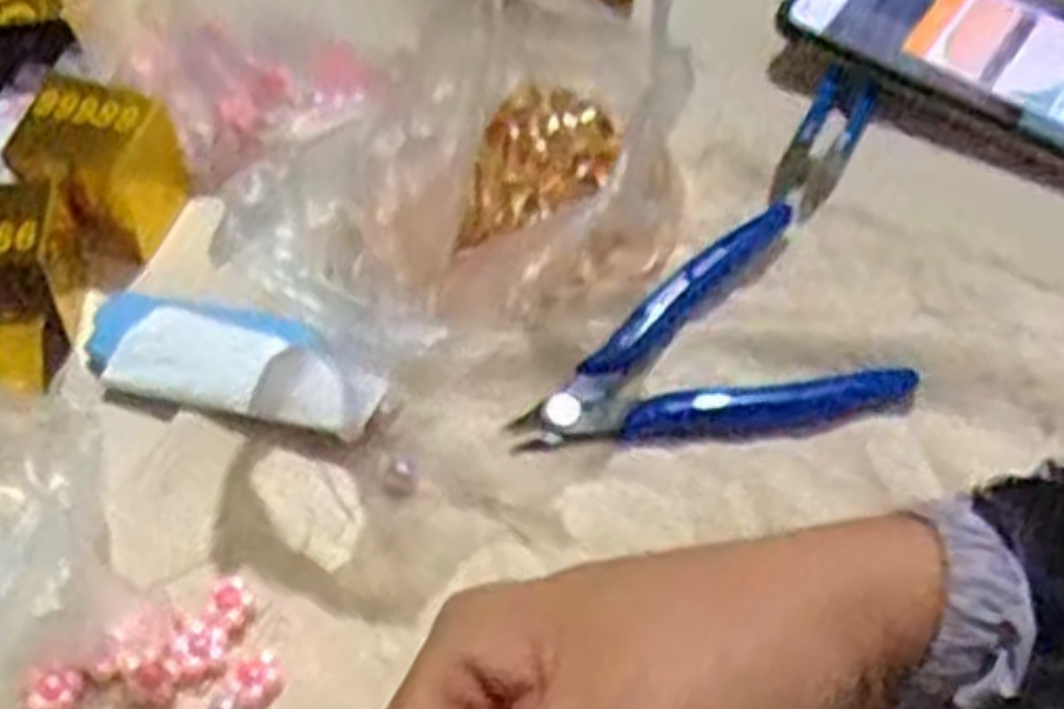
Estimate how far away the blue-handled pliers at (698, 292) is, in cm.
43.1
